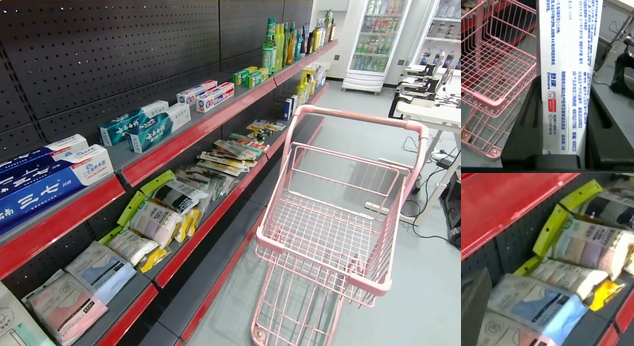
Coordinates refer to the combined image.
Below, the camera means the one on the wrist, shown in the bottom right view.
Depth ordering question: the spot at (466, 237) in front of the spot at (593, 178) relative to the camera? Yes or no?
Yes.
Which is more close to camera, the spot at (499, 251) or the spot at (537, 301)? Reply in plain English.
Checking the spot at (499, 251) against the spot at (537, 301), the one with less depth is the spot at (537, 301).
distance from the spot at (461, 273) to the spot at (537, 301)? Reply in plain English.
The 3D distance between the spot at (461, 273) and the spot at (537, 301) comes to 0.166 m.
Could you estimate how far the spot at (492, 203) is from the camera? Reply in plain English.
The estimated depth of the spot at (492, 203) from the camera is 0.202 m.
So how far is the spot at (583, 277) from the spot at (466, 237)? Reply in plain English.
Straight-line distance, the spot at (583, 277) to the spot at (466, 237): 0.501 m.
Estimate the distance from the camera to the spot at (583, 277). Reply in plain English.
By my estimate, the spot at (583, 277) is 0.669 m from the camera.
